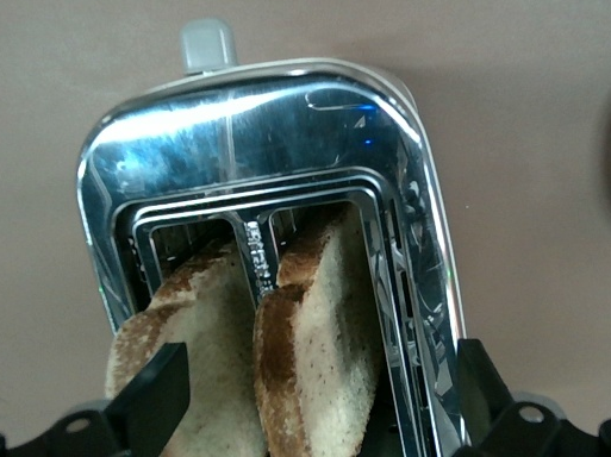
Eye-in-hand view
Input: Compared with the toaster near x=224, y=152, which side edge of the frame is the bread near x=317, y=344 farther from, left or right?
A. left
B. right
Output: A
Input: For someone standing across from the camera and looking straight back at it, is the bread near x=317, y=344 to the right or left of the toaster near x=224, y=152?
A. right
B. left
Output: B
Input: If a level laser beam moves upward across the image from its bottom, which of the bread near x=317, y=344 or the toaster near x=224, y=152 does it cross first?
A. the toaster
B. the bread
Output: B
